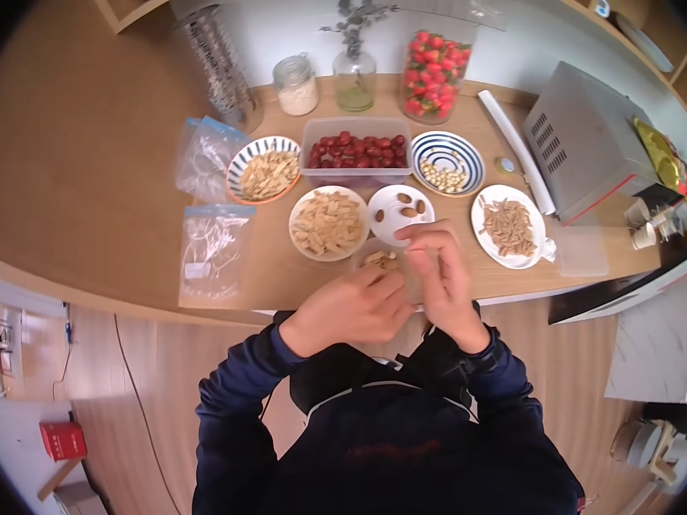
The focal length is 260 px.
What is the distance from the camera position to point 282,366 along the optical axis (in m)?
0.291

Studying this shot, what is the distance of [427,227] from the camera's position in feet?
0.835

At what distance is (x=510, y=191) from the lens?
494mm

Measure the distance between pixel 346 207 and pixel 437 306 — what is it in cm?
29.4

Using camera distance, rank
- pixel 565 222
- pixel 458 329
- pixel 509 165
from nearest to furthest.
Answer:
pixel 458 329 < pixel 565 222 < pixel 509 165

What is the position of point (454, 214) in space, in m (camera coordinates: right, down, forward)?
(0.223, -0.086, 0.492)

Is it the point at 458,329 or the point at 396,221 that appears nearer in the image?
the point at 458,329

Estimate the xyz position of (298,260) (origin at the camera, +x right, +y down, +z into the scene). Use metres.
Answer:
(-0.088, 0.006, 0.510)

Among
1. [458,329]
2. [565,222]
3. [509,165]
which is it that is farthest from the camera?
[509,165]

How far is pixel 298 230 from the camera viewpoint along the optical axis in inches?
19.64

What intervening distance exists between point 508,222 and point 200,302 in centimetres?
65.6

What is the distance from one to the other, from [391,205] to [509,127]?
0.405 meters

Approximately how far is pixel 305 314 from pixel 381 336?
8.4 cm

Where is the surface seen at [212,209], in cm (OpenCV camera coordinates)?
(-27.8, -10.1, 50.4)

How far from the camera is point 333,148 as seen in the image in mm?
556

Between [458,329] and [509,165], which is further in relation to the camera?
[509,165]

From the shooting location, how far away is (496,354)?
28.9 centimetres

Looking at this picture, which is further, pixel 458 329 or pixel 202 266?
pixel 202 266

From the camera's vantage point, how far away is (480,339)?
0.934ft

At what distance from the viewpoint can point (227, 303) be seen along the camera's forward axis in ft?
1.597

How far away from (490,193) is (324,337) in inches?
18.16

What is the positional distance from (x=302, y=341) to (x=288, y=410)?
1.450 feet

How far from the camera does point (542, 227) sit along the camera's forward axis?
0.459 meters
